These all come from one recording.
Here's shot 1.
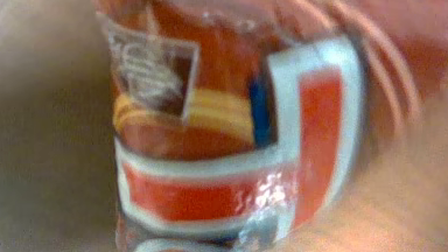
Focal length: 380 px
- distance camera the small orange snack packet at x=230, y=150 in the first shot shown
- 0.076 m
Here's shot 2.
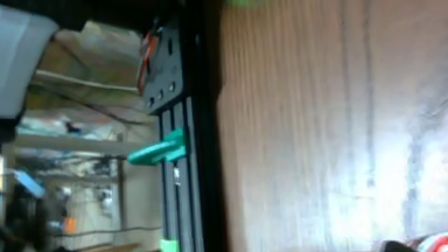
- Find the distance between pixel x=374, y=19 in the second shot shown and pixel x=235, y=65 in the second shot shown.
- 0.110 m
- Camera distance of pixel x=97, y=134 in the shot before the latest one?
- 0.071 m
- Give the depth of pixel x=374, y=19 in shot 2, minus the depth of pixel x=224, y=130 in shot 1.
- 0.127 m
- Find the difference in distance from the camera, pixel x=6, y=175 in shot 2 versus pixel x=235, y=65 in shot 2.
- 0.896 m
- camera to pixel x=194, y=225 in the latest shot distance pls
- 0.277 m
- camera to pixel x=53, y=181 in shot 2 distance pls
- 2.449 m
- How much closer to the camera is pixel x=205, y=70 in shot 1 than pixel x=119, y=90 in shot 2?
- 1.572 m
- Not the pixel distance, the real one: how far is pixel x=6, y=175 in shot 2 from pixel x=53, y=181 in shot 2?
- 1.354 m
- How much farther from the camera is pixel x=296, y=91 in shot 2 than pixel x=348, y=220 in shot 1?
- 0.123 m
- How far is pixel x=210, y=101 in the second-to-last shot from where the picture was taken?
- 0.073 m
